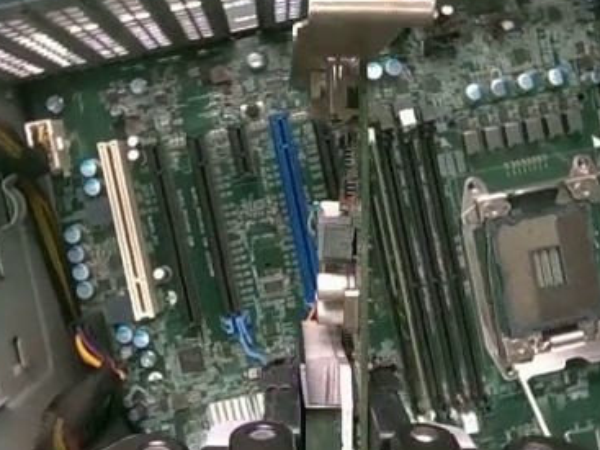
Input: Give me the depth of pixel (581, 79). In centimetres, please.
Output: Close to 31.6cm.
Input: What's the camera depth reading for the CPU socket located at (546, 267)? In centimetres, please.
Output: Approximately 32.1cm.
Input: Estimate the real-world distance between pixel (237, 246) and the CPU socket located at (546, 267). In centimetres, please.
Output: Just about 15.3cm.
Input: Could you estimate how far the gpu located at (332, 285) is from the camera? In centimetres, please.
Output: Roughly 15.0cm from the viewpoint.
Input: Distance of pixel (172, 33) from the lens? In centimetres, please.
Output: That's 27.8cm.
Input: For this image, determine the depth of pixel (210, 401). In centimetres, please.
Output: 31.8cm or so.
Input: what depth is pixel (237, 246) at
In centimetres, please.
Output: Somewhere near 31.5cm.
